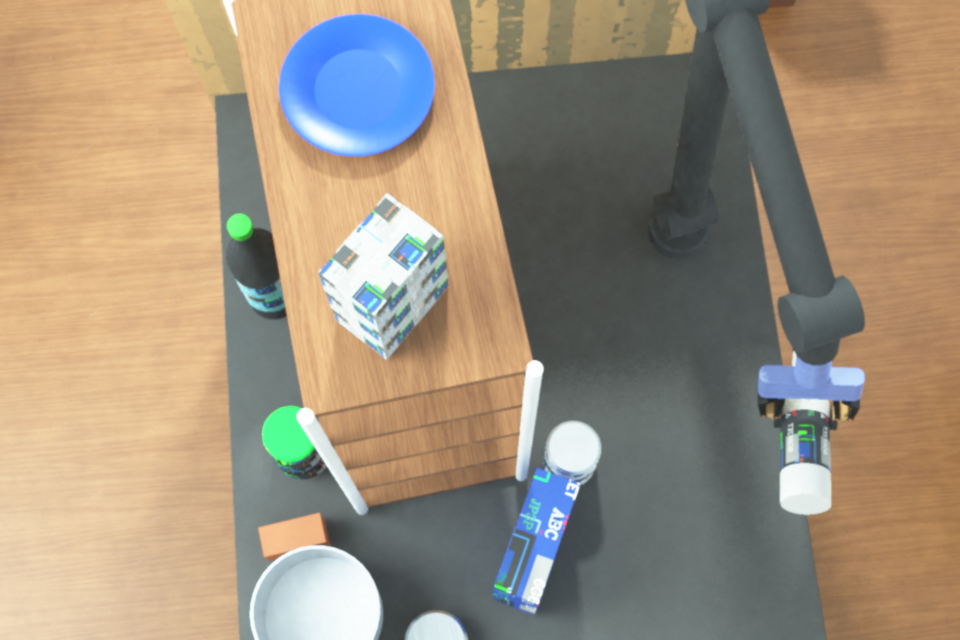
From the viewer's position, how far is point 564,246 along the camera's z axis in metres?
2.068

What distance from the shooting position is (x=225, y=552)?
2657mm

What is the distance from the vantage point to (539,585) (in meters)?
1.746

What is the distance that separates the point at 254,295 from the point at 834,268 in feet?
4.437

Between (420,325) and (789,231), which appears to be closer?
(420,325)

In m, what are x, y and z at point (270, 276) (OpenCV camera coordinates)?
(-0.281, -0.058, 1.867)

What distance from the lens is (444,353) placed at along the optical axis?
1.380 meters

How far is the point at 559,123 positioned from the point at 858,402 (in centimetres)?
68.0

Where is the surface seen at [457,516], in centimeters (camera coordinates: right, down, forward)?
(-3.2, 27.7, 195.9)

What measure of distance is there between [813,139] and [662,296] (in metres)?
0.997

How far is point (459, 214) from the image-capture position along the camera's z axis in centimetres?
142.0

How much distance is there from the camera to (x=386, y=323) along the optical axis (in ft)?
4.209

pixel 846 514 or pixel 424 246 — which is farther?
pixel 846 514

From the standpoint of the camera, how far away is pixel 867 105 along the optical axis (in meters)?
2.903

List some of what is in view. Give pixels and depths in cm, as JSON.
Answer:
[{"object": "jar", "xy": [291, 445], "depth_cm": 184.5}, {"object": "bottle", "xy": [256, 267], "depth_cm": 184.2}]

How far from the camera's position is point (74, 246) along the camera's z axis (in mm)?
2831

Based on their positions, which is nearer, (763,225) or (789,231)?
(789,231)

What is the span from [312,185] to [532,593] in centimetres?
62.1
